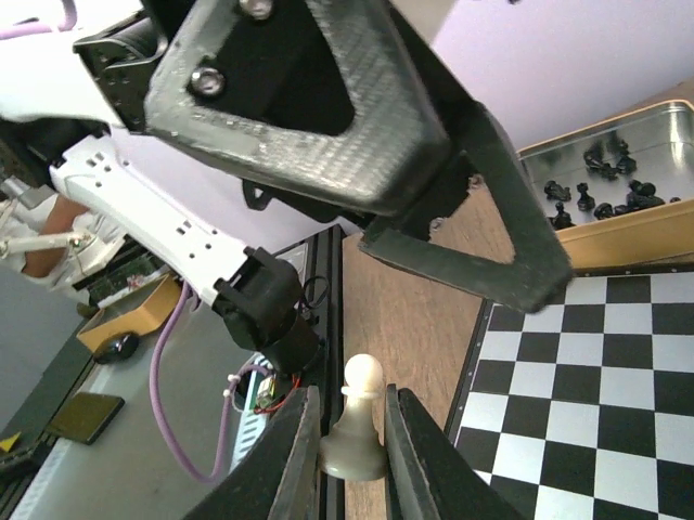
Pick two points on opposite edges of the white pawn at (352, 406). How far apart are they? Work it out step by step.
Actual span ≈ 2.7 cm
Endpoints: (352, 356), (352, 480)
Apparent span = 480 − 356 = 124 px
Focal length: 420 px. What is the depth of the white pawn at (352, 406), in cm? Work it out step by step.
Depth = focal length × actual span / apparent span = 420 × 2.7 / 124 = 9.1 cm
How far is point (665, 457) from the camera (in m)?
0.25
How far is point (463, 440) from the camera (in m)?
0.33
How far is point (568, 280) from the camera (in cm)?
9.8
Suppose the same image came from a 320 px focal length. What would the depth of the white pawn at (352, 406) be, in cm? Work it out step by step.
Depth = focal length × actual span / apparent span = 320 × 2.7 / 124 = 7.0 cm
